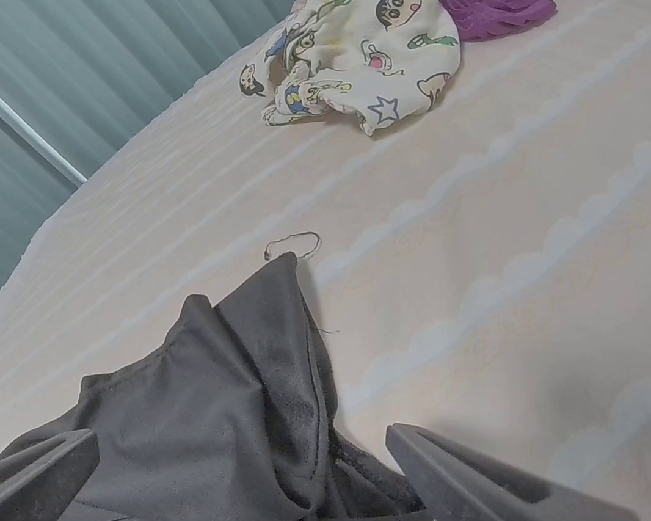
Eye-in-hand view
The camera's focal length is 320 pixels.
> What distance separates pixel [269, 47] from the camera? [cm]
Approx. 36 centimeters
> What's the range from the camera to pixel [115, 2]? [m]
Approx. 0.96 meters
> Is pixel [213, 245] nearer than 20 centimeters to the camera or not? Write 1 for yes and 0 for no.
0
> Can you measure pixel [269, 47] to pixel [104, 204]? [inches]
Approx. 21 inches
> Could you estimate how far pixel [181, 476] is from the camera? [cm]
Approx. 13 centimeters
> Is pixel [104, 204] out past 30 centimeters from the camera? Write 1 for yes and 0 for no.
1
